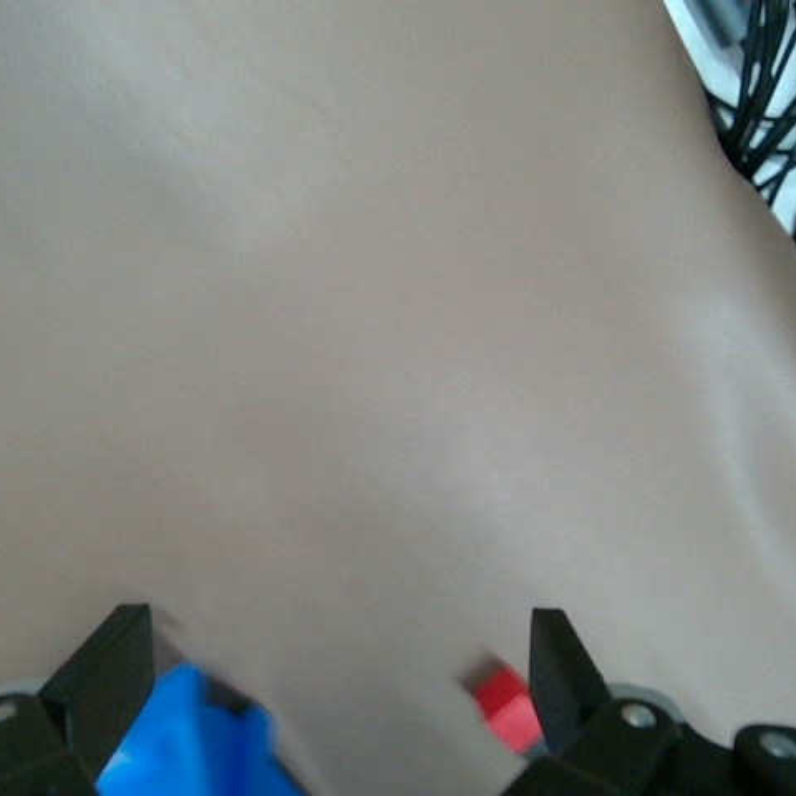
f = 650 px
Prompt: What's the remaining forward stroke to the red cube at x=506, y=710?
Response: 228 millimetres

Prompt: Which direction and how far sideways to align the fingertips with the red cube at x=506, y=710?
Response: 88 millimetres to the right

